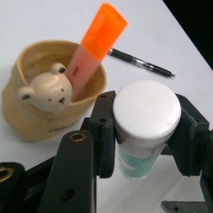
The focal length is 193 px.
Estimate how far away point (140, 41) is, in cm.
37.2
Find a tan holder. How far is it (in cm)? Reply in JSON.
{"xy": [33, 122], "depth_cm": 16.2}
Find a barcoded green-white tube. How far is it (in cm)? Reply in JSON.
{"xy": [143, 127], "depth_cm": 8.4}
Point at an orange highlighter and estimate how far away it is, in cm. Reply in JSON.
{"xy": [97, 43], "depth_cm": 15.9}
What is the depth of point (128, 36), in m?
0.36
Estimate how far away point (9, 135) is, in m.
0.19
